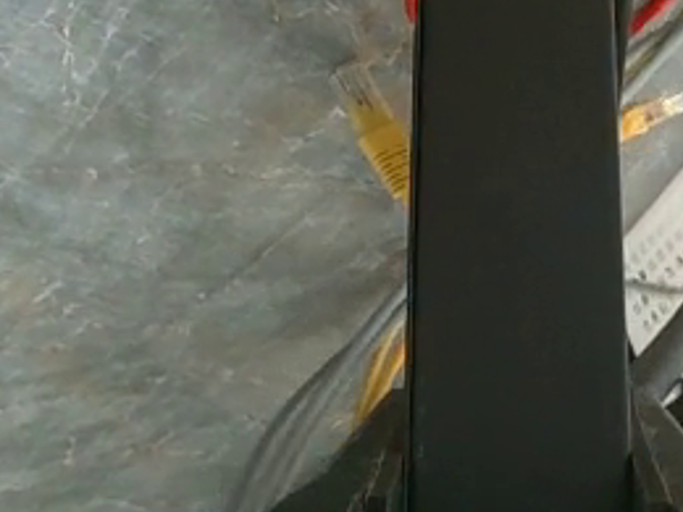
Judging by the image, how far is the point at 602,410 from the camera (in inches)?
4.44

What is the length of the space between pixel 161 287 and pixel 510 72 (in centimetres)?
26.7

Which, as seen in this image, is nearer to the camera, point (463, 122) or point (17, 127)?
point (463, 122)

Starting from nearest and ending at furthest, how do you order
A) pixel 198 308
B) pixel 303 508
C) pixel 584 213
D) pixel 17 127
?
pixel 303 508 → pixel 584 213 → pixel 17 127 → pixel 198 308

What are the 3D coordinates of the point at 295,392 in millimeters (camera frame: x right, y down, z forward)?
(-23, 72, 555)

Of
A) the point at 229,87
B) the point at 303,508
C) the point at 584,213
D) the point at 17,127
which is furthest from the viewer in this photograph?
the point at 229,87

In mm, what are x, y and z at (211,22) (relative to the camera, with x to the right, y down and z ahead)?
(-33, -61, 281)

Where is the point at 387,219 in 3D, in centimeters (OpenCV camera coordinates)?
(2.1, -1.6, 44.7)

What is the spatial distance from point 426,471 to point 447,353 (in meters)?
0.01

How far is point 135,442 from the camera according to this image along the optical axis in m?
0.48

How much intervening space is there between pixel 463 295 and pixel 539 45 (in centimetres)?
3.5

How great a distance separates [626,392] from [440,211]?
3.1 centimetres

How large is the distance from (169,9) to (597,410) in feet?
0.61

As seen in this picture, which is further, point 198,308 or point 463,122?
point 198,308

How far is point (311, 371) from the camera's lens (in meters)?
0.54

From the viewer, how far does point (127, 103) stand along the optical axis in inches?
11.36

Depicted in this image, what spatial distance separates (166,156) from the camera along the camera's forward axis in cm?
31.8

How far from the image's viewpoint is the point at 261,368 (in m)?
0.50

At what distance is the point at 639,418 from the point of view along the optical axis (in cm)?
12.6

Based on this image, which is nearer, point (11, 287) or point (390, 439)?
point (390, 439)

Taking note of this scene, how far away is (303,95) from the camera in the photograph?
333 mm

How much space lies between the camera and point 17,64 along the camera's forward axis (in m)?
0.26
